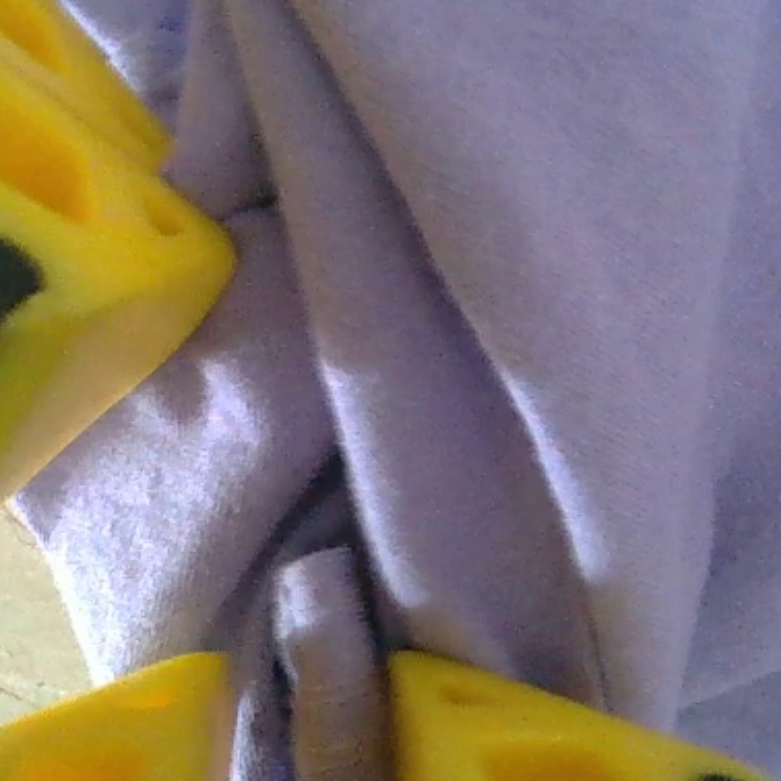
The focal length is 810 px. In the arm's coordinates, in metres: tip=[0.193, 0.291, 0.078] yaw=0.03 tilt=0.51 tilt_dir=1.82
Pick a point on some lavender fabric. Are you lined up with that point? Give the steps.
Lavender fabric: pixel (567, 395)
Spot straight below the gripper: (307, 695)
Gap right in the picture ≈ 0.026 m
Gap up in the picture ≈ 0.033 m
Picture right, in the arm's axes = (cos(yaw), sin(yaw)) = (cos(0.03), sin(0.03)) = (1.000, 0.030)
Picture up, in the arm's axes = (-sin(yaw), cos(yaw)) = (-0.030, 1.000)
Move = gap right × picture right + gap up × picture up = 0.026 × (1.000, 0.030) + 0.033 × (-0.030, 1.000) = (0.025, 0.034) m
Target = tip + move = (0.193, 0.291) + (0.025, 0.034) = (0.218, 0.325) m
Length of the move = √(0.025² + 0.034²) = 0.042 m
Lined up (within 0.02 m)? 0.042 ≥ 0.02, so no
